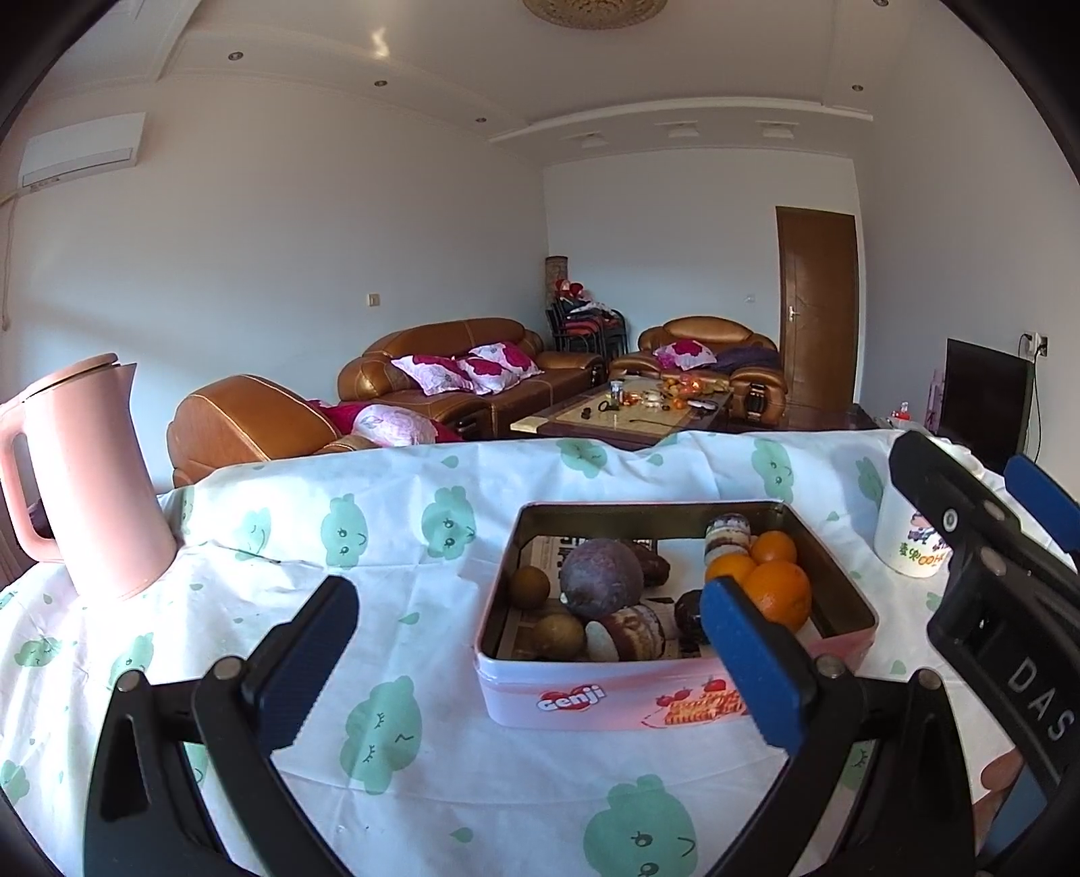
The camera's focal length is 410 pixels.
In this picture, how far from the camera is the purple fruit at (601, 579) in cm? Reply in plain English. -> Close to 21.0 centimetres.
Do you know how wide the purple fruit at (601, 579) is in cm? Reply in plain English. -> Roughly 4.5 centimetres.
